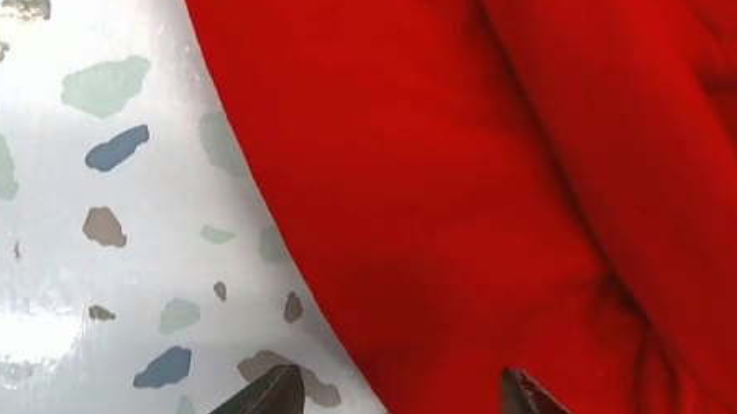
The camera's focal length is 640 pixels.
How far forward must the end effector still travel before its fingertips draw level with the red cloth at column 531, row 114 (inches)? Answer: Approximately 2.8 inches.
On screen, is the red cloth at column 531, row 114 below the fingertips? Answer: No.
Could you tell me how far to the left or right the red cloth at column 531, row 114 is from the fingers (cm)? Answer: For the red cloth at column 531, row 114: 3.6 centimeters right.
